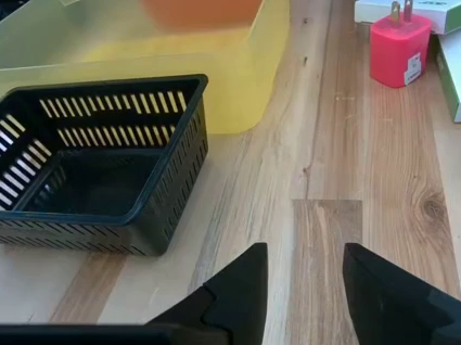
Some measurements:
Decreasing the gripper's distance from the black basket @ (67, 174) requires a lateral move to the left.
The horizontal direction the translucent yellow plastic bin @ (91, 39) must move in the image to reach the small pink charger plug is right.
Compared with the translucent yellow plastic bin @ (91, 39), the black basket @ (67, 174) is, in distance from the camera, closer.
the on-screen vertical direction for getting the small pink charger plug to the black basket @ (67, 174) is down
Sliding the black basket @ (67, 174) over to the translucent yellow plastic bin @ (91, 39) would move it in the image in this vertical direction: up.
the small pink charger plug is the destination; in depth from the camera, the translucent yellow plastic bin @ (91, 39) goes closer
